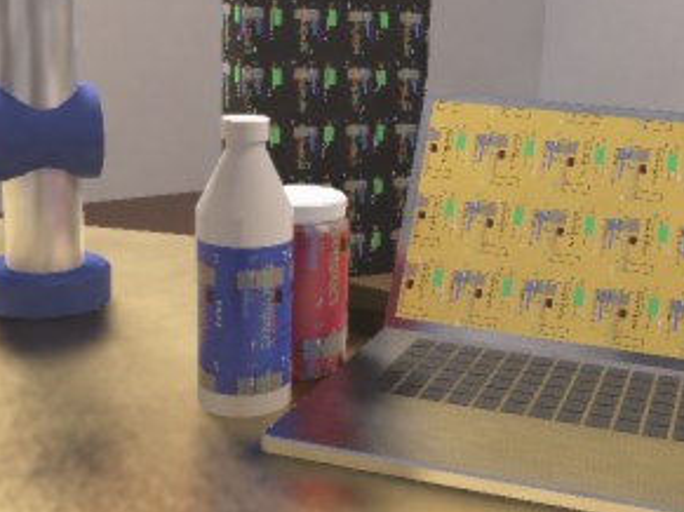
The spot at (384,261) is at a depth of 40.3 inches.
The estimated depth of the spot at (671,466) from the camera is 23.7 inches.
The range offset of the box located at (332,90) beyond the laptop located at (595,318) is 6.8 inches.
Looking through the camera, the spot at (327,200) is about 28.9 inches away.
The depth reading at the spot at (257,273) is 26.5 inches.
